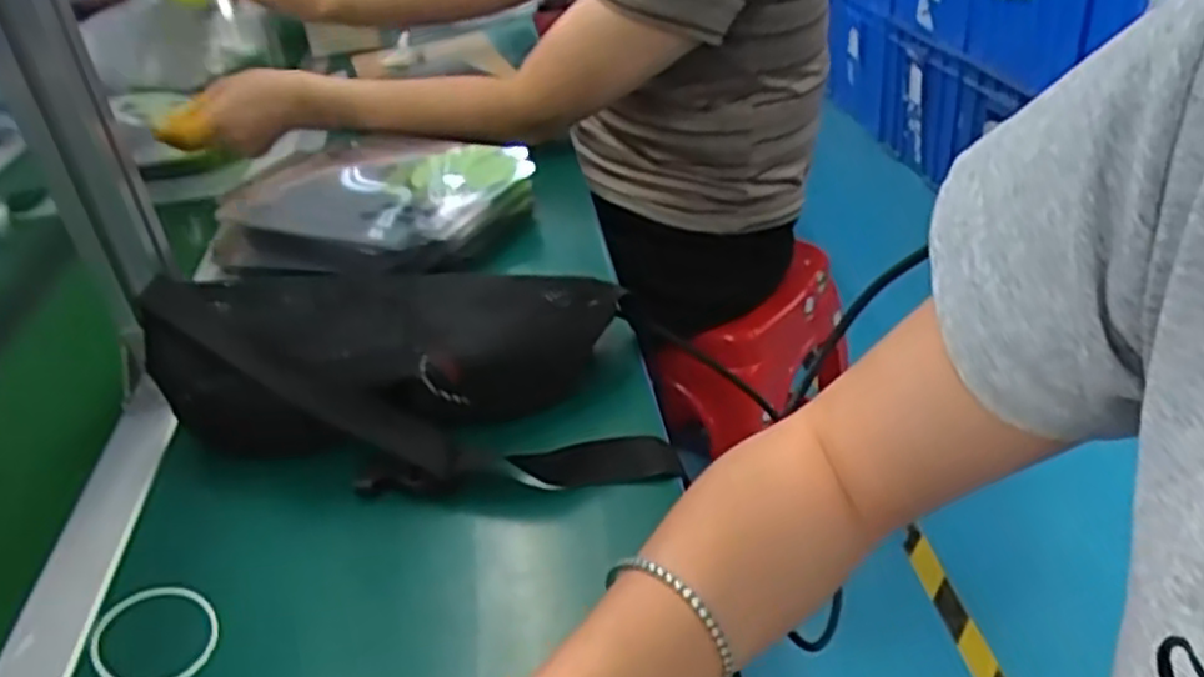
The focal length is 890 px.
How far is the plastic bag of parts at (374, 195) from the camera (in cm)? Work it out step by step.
Edges: (219, 203), (530, 203)
Real span ≈ 26.2 cm
Apparent span = 530 - 219 = 311 px
Distance from the camera = focal length * real span / apparent span = 890 * 26.2 / 311 = 75.0 cm
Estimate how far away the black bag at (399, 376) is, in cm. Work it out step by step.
Edges: (139, 309), (618, 309)
Real span ≈ 28.2 cm
Apparent span = 618 - 139 = 479 px
Distance from the camera = focal length * real span / apparent span = 890 * 28.2 / 479 = 52.4 cm
